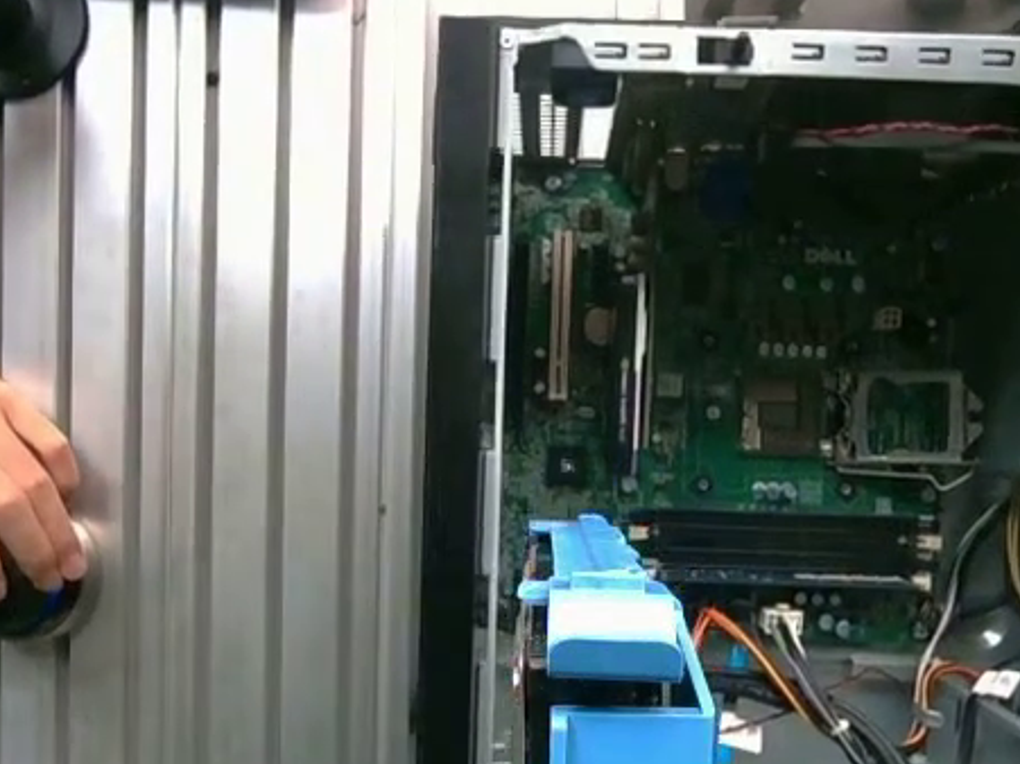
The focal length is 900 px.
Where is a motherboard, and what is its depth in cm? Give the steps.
Pixel: (733, 385)
Opposite edges: (733, 597), (747, 175)
Size in the image = √((747 − 733)² + (597 − 175)²) = 422 px
Actual size ≈ 21.5 cm
Depth = focal length × actual size ÷ size in the image = 900 × 21.5 ÷ 422 = 45.9 cm
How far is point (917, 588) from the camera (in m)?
0.45
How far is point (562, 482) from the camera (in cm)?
46.9
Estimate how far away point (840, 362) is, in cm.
46.4
